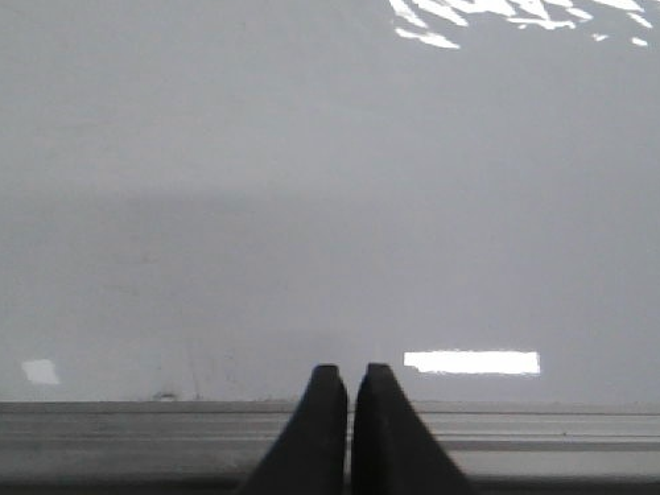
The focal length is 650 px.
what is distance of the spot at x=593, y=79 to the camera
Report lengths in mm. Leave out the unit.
172
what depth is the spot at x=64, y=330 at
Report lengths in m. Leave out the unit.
0.17
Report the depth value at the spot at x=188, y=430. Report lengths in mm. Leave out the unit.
167
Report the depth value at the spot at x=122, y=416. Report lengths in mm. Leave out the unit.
169
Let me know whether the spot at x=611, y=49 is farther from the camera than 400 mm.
no
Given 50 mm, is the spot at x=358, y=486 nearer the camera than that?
no
